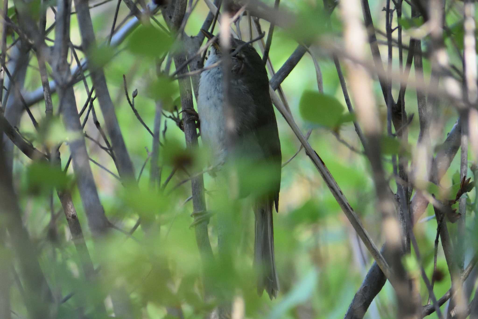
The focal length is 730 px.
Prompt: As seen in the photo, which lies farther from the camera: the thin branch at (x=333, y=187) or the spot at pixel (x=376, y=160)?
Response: The thin branch at (x=333, y=187).

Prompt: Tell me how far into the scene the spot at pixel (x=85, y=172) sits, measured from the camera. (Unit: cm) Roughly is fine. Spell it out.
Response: Thirty-four centimetres.

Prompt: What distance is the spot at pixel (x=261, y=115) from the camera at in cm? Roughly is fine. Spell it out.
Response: Sixty-two centimetres.

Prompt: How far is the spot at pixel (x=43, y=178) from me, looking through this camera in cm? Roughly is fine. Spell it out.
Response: Thirty-two centimetres.

